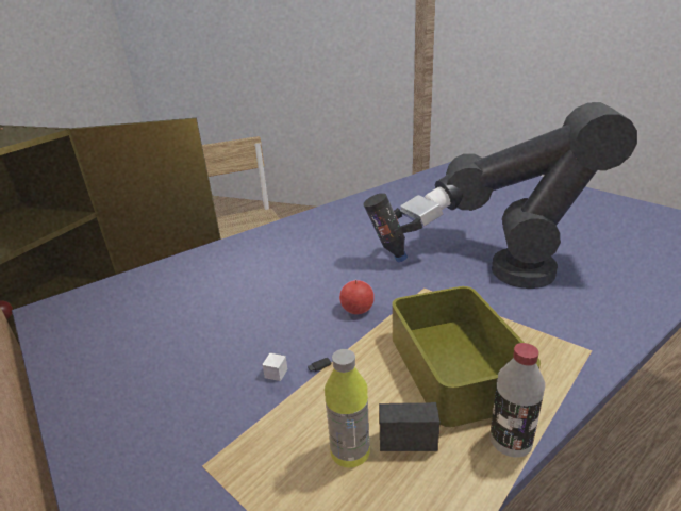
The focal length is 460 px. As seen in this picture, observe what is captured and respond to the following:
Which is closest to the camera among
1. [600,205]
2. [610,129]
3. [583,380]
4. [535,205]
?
[583,380]

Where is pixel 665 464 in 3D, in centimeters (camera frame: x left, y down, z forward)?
(-108.8, 70.0, 153.0)

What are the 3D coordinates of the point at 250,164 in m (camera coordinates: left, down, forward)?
(0.466, -0.472, 2.370)

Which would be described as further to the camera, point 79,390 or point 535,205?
point 535,205

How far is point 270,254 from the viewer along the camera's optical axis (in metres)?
1.237

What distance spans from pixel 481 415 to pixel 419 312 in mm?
241

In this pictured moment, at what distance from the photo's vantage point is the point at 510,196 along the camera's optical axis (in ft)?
4.934

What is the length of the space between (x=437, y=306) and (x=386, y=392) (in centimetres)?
21.4

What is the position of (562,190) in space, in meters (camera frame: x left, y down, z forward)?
(-0.453, -0.134, 0.933)

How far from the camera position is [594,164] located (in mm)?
880

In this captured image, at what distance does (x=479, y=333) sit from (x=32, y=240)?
1.086 metres

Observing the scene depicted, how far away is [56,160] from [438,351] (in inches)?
44.09

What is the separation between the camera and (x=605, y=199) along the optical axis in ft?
4.712

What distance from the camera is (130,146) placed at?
1.219 metres

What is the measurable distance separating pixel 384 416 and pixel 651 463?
140.5 cm

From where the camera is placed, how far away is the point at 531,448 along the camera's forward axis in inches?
25.82

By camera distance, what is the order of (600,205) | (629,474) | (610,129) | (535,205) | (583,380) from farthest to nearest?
1. (629,474)
2. (600,205)
3. (535,205)
4. (610,129)
5. (583,380)

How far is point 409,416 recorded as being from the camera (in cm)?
64.8

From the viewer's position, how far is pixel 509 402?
0.611 m

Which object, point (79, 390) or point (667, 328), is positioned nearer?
point (79, 390)

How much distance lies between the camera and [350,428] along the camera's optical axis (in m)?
0.613

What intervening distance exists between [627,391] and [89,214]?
202.7 centimetres
